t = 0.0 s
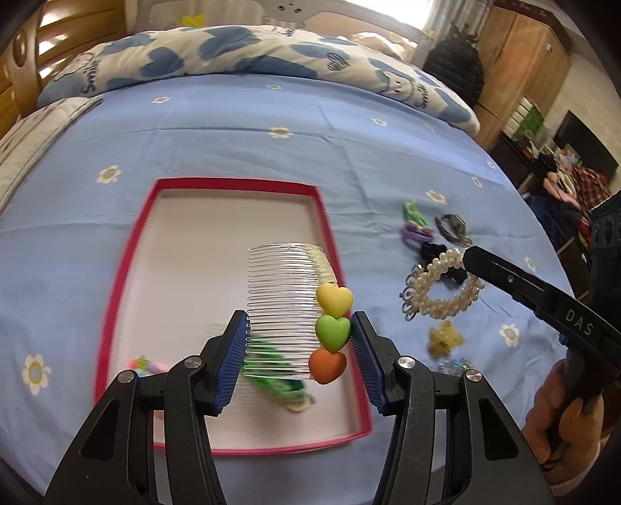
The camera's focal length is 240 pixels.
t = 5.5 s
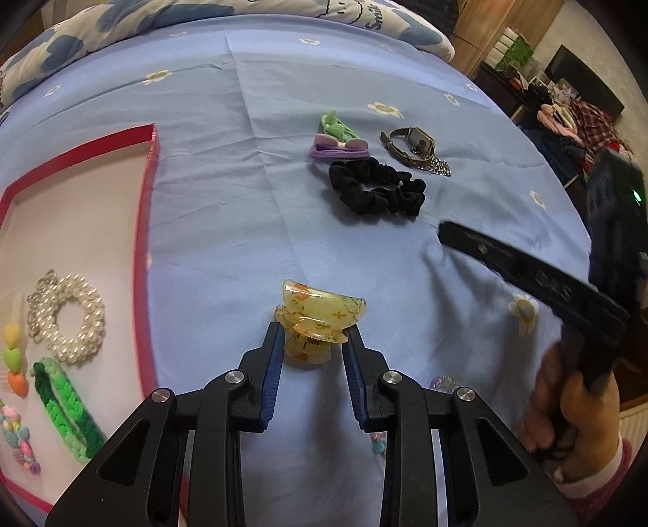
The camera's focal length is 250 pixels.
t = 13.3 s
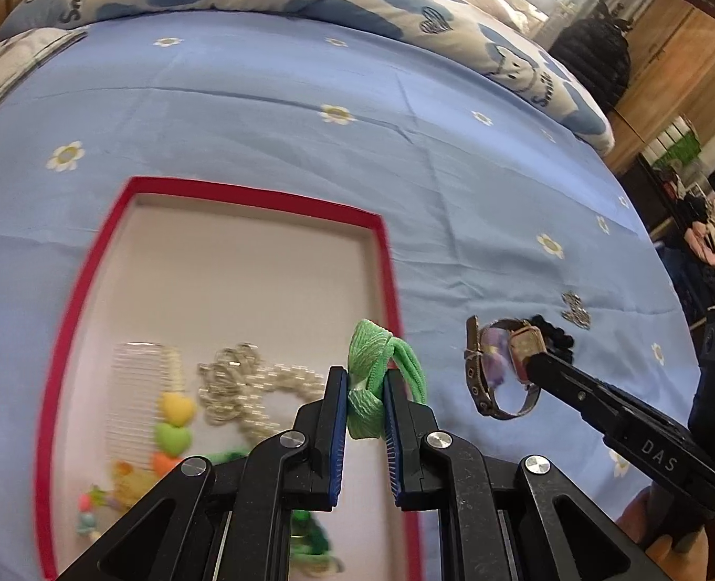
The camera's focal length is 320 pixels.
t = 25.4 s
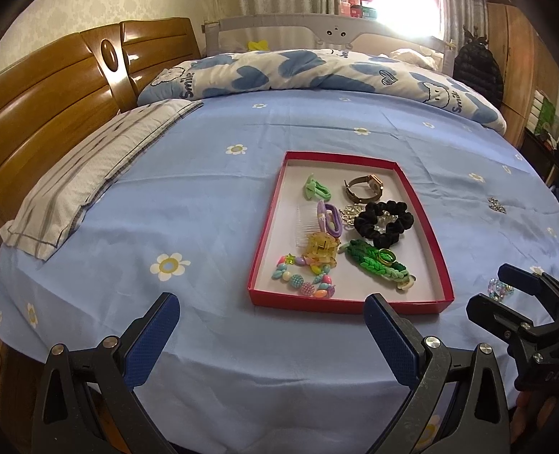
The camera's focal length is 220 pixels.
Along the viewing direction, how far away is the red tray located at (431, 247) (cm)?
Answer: 23.0
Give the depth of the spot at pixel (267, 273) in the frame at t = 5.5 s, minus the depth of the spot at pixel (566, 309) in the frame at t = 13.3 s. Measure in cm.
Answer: -19.1
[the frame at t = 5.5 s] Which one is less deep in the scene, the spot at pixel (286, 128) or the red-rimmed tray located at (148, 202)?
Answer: red-rimmed tray located at (148, 202)
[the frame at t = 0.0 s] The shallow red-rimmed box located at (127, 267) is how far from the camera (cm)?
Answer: 19.2
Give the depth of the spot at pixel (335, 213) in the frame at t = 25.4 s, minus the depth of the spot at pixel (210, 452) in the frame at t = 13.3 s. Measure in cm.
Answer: 11.3
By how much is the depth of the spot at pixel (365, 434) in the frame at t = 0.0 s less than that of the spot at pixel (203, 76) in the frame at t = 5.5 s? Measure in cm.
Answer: 10.0
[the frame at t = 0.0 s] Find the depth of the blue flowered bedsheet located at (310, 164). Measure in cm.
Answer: 37.2
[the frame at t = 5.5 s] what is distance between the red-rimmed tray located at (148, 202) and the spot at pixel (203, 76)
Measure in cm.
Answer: 23.1
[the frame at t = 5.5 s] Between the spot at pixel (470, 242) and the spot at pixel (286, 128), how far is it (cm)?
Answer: 18.8
